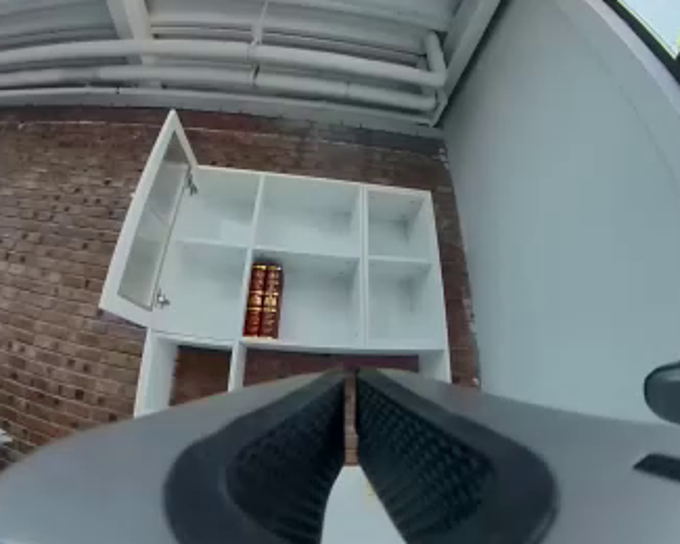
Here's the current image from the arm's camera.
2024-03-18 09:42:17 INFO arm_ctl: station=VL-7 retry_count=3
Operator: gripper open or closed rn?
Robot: The fingers look closed or very nearly so, with just a thin gap at the tips.
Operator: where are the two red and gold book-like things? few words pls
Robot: in the white shelf unit
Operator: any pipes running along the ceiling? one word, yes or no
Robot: Yes
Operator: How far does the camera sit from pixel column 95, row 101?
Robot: 1.520 m.
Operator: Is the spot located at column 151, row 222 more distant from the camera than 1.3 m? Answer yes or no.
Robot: No
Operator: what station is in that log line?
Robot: The station is VL-7.
